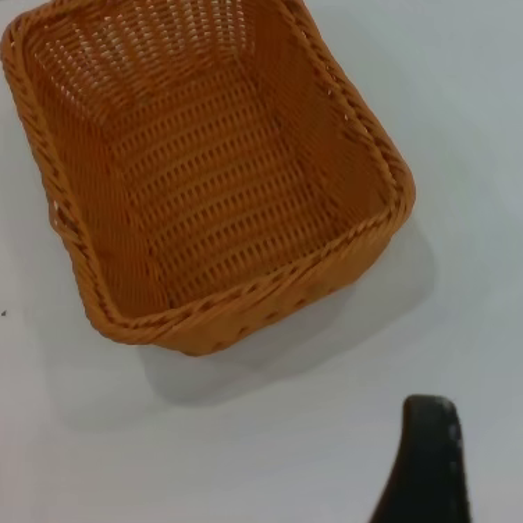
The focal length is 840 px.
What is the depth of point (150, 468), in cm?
49.8
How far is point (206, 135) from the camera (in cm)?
62.3
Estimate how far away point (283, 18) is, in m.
0.57
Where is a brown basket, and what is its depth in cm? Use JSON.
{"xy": [226, 182], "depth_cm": 59.7}
